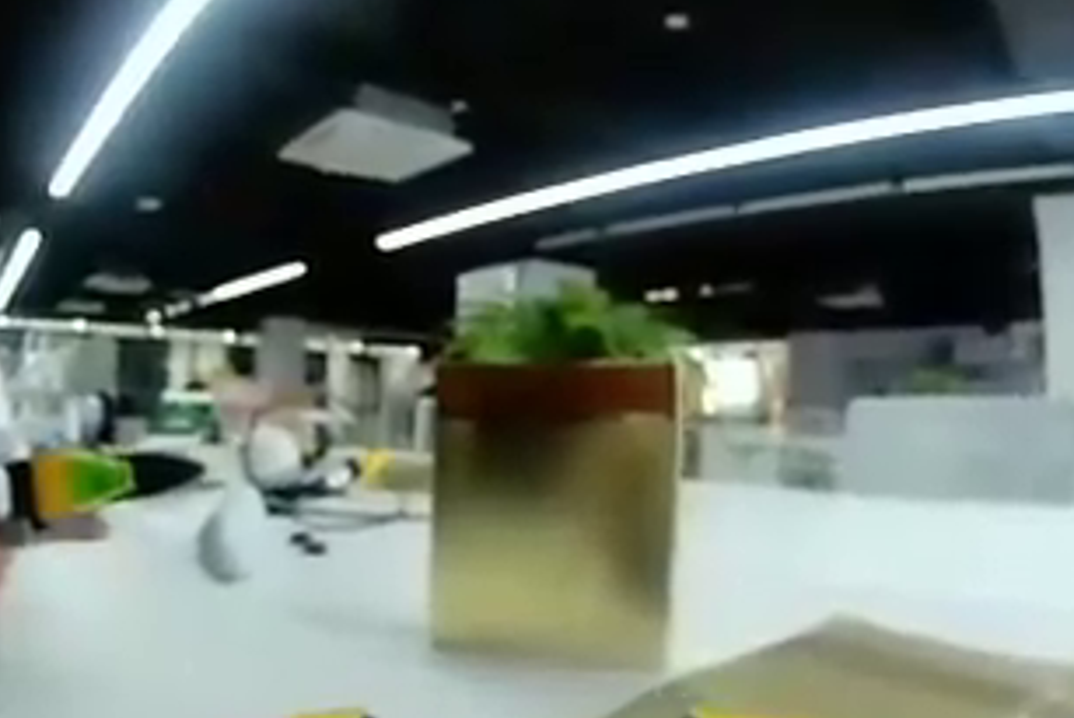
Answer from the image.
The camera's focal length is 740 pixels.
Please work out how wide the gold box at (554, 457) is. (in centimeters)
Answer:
about 11.6 cm
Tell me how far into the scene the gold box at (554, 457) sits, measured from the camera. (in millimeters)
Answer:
about 351 mm
